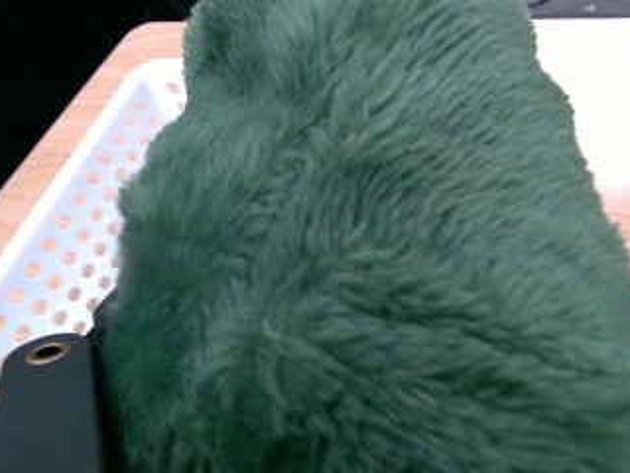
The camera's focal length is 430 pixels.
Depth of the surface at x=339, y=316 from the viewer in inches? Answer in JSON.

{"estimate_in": 2.2}

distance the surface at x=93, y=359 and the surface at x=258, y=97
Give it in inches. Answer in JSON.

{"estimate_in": 2.2}

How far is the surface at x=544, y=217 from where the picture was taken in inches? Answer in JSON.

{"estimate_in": 2.1}

